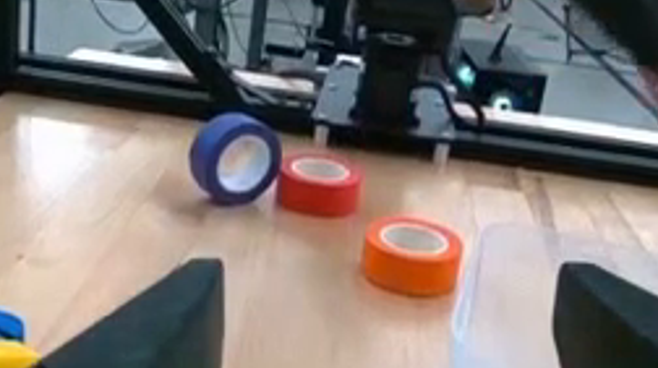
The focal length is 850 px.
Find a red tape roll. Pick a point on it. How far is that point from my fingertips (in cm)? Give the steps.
Where the fingertips would meet: at (405, 305), depth ≈ 10.9 cm
Red tape roll: at (319, 184), depth ≈ 59.6 cm
Forward = object depth − fingertip depth = 59.6 − 10.9 = 48.7 cm
Right of the fingertips ≈ -1.2 cm
Down from the fingertips ≈ -0.2 cm
Straight-line distance = √(forward² + right² + down²) = √(48.7² + (-1.2)² + (-0.2)²) = 48.7 cm
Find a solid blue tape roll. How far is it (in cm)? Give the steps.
Position in the image: (233, 150)
Opposite edges: (203, 127), (264, 188)
Size in pixels = √((264 − 203)² + (188 − 127)²) = 86 px
True size ≈ 6.0 cm
Depth = focal length × true size / size in pixels = 850 × 6.0 / 86 = 59.3 cm
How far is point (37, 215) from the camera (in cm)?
54.9
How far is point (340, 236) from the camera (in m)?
0.578
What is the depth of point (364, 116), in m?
0.756
